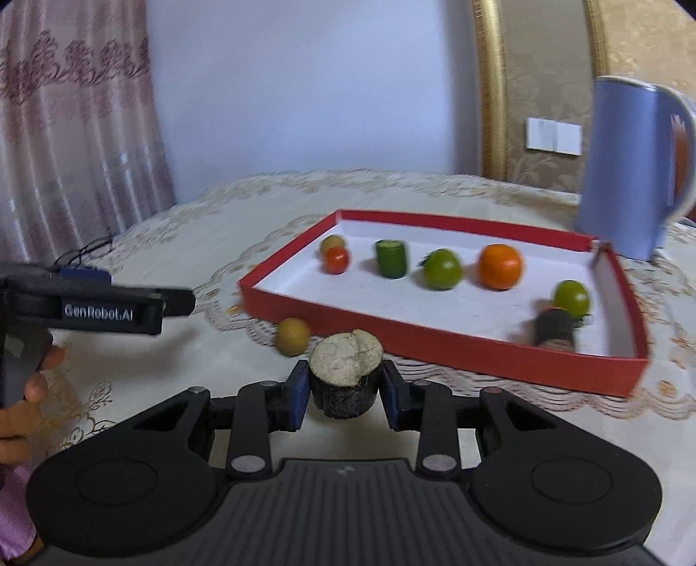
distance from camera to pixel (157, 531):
3.4 centimeters
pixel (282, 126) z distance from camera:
98.8 centimeters
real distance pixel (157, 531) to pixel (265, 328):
22.7 centimeters
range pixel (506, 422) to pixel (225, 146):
125.7 centimeters
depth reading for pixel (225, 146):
107.7 centimeters
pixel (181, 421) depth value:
6.7 centimeters
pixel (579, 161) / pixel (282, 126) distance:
94.5 centimeters
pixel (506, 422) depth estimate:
6.7 centimeters
